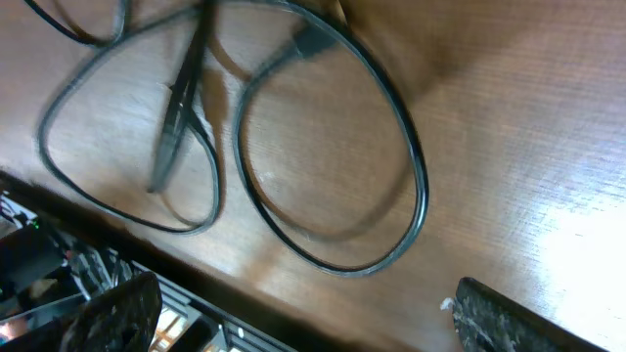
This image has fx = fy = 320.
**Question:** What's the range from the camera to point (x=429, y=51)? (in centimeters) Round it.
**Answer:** About 13 centimeters.

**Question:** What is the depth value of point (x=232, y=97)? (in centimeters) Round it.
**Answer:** Somewhere near 19 centimeters.

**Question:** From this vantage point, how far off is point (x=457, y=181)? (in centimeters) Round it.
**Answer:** About 15 centimeters from the camera.

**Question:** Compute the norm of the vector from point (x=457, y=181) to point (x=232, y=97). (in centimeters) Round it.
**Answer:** About 13 centimeters, straight-line.

